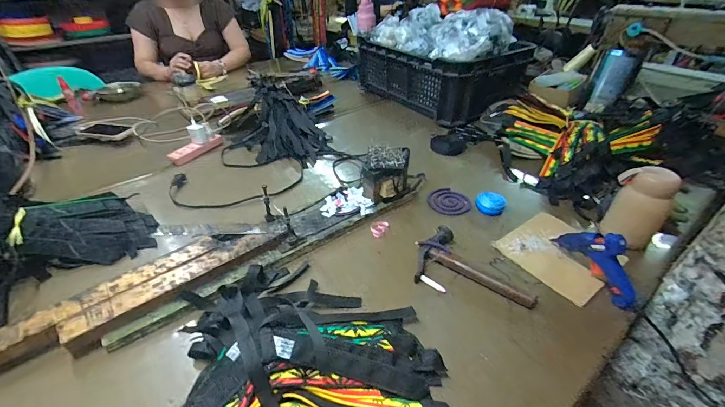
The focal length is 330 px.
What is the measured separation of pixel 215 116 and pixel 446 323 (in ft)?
3.23

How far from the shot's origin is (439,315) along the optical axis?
0.48 metres

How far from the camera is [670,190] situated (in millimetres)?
503

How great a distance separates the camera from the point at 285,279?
0.54m

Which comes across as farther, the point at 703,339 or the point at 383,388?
the point at 703,339

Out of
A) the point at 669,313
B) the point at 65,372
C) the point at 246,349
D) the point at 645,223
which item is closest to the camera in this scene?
the point at 246,349

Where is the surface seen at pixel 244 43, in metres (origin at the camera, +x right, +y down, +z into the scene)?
(-0.612, -0.832, 1.706)

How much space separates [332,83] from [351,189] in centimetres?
107.1

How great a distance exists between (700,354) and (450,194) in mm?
435

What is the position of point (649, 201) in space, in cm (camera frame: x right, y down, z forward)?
(47.0, -0.4, 53.8)

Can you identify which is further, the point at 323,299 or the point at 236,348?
the point at 323,299

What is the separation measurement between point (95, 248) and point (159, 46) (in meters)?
1.41

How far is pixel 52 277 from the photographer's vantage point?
1.751 ft

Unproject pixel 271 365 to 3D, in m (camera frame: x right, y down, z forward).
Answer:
(-0.103, 0.184, 0.372)

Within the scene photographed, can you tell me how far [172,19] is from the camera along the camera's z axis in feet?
5.08

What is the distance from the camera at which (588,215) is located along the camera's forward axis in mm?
663

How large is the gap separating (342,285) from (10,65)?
8.488 ft

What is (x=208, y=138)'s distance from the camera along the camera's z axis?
3.015ft

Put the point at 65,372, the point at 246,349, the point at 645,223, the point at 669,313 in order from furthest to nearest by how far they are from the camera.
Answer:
1. the point at 645,223
2. the point at 669,313
3. the point at 65,372
4. the point at 246,349

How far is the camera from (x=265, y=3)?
2.05 meters

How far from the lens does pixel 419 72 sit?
3.447ft

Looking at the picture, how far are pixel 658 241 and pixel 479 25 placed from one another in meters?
0.68

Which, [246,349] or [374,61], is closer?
[246,349]
